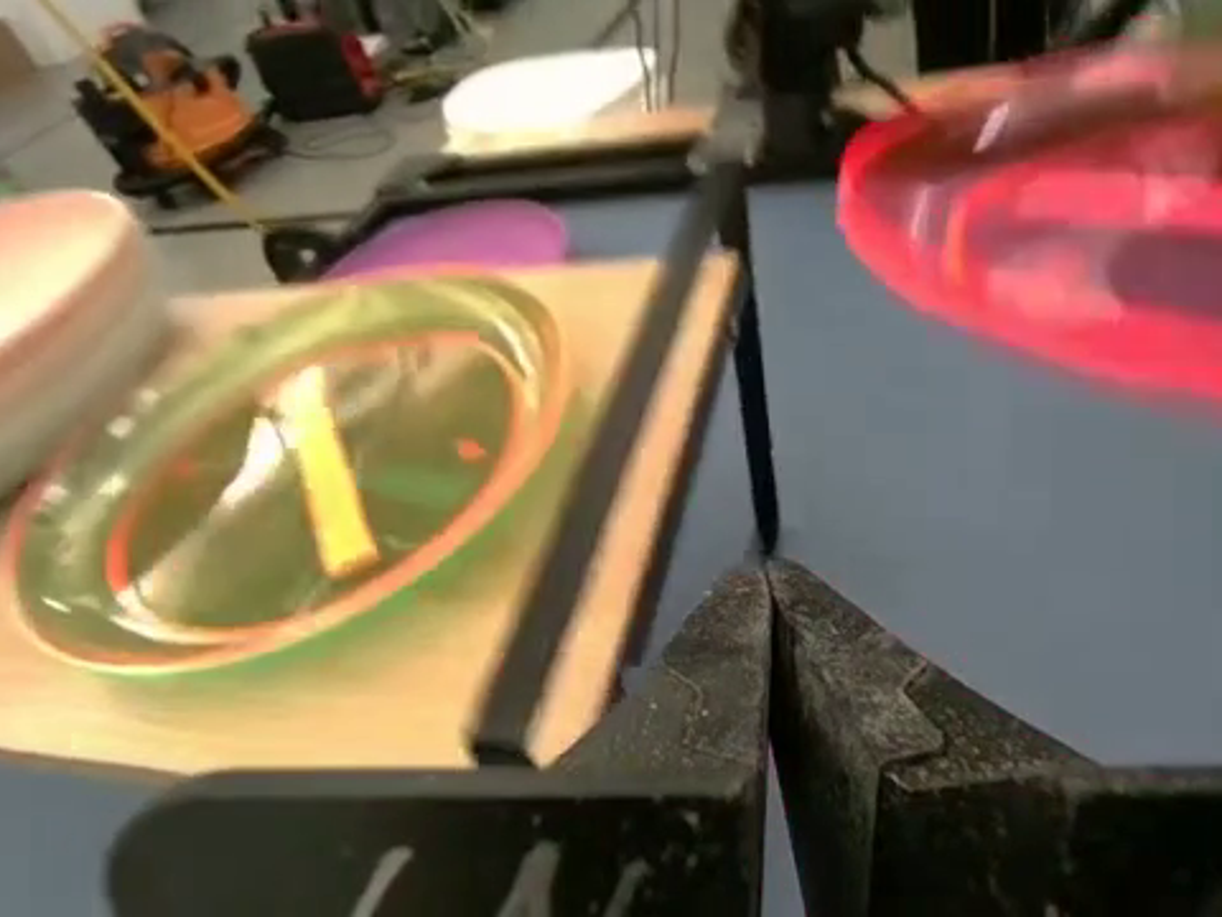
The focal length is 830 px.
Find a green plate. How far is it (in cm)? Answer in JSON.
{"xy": [176, 571], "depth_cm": 21.2}
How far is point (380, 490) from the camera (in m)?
0.220
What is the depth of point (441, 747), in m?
0.163
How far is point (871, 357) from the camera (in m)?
0.446
